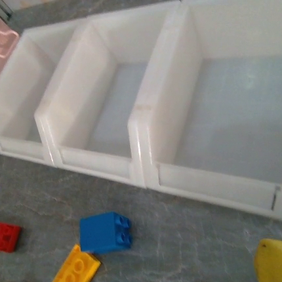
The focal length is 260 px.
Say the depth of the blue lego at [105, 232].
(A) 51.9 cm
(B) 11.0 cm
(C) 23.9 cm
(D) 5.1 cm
C
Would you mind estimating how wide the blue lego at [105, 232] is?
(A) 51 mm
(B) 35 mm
A
